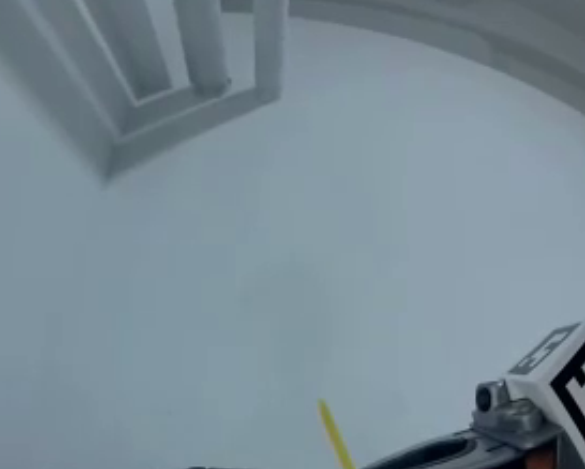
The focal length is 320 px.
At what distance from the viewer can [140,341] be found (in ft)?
2.678

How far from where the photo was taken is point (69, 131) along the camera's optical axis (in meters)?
0.794

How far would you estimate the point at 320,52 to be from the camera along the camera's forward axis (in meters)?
1.322

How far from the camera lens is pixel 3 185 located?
1.834 ft

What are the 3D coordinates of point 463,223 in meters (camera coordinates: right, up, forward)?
(0.560, 0.050, 1.071)

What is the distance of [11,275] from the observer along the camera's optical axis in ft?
1.952

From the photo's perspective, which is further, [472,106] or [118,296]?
[472,106]

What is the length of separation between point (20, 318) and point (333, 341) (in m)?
0.859

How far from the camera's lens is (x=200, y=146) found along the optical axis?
108.8cm

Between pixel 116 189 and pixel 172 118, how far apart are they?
1.101ft

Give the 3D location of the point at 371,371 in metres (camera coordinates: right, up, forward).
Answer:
(0.233, -0.368, 0.860)

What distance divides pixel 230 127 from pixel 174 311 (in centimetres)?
66.4

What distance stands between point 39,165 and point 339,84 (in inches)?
41.63

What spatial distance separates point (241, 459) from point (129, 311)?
1.768 feet

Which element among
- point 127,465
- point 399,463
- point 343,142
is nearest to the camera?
point 399,463

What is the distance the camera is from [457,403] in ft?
2.792

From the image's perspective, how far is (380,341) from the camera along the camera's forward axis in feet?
2.936

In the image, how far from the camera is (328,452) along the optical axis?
2.495 ft

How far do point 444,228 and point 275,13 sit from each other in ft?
2.621

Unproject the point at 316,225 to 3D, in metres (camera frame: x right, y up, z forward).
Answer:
(0.071, 0.026, 1.008)

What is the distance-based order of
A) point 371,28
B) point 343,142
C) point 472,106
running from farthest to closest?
point 371,28, point 472,106, point 343,142

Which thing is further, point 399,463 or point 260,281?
point 260,281
